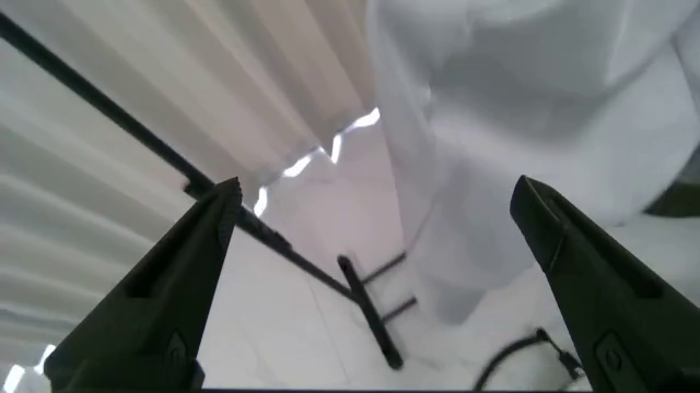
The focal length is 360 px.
- Camera-to-pixel [228, 117] range? Tell me briefly.
- Depth: 1.29 m.
- Camera-to-pixel [32, 293] range? Tell me briefly.
- Depth: 1.33 m.
- Camera-to-pixel [304, 95] range? Tell me briefly.
- Depth: 1.35 m.
